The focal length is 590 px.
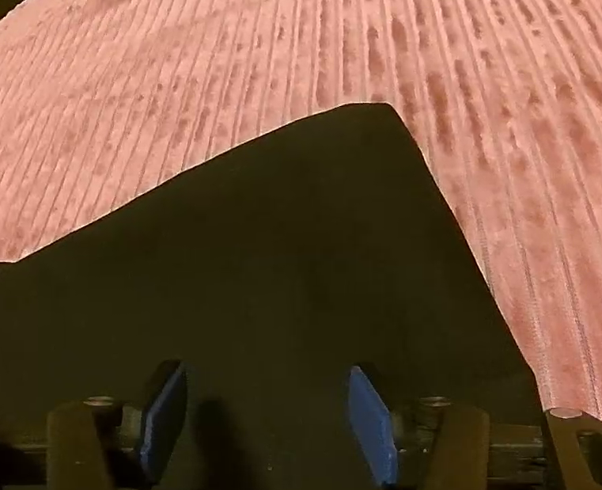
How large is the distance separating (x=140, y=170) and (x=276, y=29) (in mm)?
120

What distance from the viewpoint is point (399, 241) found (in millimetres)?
174

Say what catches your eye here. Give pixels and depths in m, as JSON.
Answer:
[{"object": "pants", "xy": [298, 256], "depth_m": 0.182}]

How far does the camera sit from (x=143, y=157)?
1.017ft

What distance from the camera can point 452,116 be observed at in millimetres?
243

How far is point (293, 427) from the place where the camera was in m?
0.151

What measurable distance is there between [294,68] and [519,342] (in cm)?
19.7

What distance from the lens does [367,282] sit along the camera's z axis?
0.554 ft

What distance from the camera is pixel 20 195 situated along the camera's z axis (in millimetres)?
342

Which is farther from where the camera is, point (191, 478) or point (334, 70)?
point (334, 70)

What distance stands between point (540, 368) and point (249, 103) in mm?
202

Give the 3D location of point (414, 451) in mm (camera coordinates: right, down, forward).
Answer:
(19, 34, 93)

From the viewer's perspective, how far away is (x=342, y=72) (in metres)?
0.290

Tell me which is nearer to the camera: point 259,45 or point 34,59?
point 259,45

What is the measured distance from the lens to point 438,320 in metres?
0.155

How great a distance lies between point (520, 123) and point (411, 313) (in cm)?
11.1

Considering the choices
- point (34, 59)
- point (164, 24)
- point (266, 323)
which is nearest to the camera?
point (266, 323)

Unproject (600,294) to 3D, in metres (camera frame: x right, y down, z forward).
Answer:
(0.094, 0.016, 0.171)
